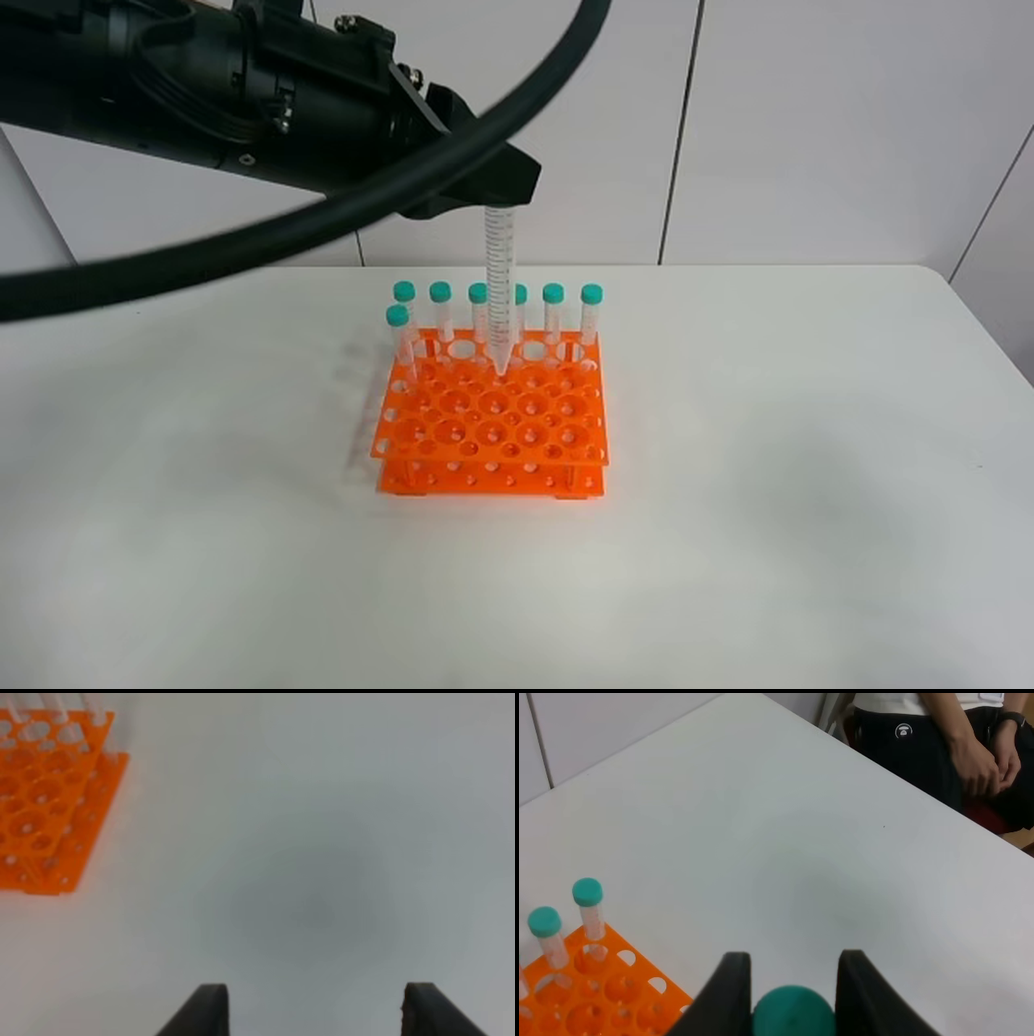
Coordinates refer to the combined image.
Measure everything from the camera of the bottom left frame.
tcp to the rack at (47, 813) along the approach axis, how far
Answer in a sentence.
I'd say 0.328 m.
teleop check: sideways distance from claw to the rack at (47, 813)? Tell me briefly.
0.186 m to the left, roughly.
